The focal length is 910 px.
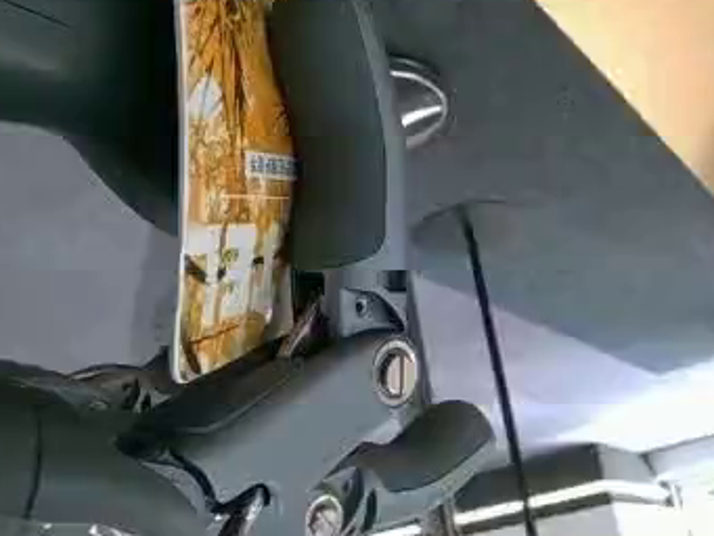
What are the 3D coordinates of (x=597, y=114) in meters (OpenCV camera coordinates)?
(0.503, -0.326, 1.916)

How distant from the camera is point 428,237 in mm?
2361

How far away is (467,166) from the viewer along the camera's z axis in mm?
2041

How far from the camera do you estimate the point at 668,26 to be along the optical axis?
0.373m

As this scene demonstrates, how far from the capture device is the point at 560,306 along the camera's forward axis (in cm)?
302.0

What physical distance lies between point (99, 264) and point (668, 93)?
1.965 m

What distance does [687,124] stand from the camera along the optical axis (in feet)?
1.485

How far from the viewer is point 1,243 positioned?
2035 millimetres

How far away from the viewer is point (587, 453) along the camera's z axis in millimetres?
4793

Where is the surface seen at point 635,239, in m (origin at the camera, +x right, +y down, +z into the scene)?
(0.775, -0.083, 2.582)

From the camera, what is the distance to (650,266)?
9.141 feet

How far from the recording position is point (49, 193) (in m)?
1.883

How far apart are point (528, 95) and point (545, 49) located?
153 millimetres

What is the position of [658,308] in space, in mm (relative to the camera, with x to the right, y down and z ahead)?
(1034, 136, 3197)
